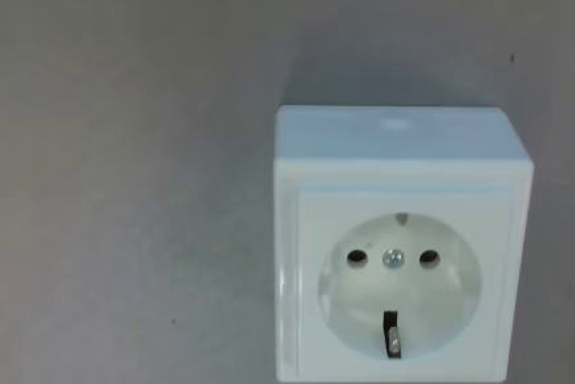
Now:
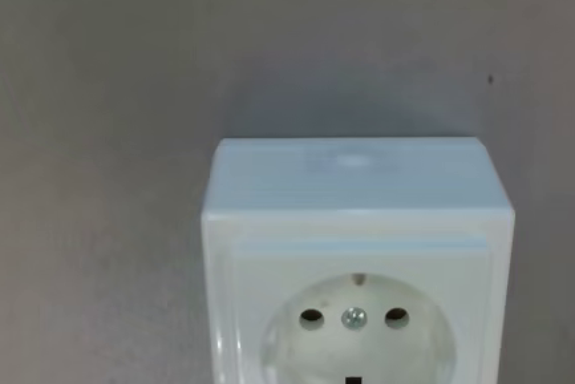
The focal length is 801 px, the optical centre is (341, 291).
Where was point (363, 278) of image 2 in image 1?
[405, 218]
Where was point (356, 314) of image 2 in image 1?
[395, 255]
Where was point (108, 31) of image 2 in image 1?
[186, 10]
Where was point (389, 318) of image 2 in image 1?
[423, 260]
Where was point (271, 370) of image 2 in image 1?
[326, 298]
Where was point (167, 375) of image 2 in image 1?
[221, 316]
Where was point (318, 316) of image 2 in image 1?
[362, 257]
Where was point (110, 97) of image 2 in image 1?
[185, 68]
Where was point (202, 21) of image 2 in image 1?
[267, 3]
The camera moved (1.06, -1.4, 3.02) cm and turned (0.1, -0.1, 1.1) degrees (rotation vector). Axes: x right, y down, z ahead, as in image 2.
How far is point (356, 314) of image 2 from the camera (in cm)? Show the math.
In image 1: (395, 255)
Lens distortion: small
Corrected for the turn = (395, 255) rotated by (-0.1, 0.1, -1.1) degrees = (396, 255)
Disparity in y = 255 - 314 = -59 px
Pixels from centre = 255 - 291 = -36 px
Depth = (focal length * move down - pixels from centre * move ahead) / disparity = (801 * (-1.4) - (-36) * 3.02) / (-59) = (-1121.4 - (-108.72)) / (-59) = -1012.68 / (-59) = 17.2 cm
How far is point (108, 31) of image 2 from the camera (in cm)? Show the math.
In image 1: (186, 10)
Lens distortion: small
Corrected for the turn = (186, 10) rotated by (-0.1, 0.1, -1.1) degrees = (182, 15)
Disparity in x = 182 - 108 = 74 px
Pixels from centre = 182 - 341 = -159 px
Depth = (focal length * move right - pixels from centre * move ahead) / disparity = (801 * 1.06 - (-159) * 3.02) / 74 = (849.06 - (-480.18)) / 74 = 1329.24 / 74 = 18.0 cm
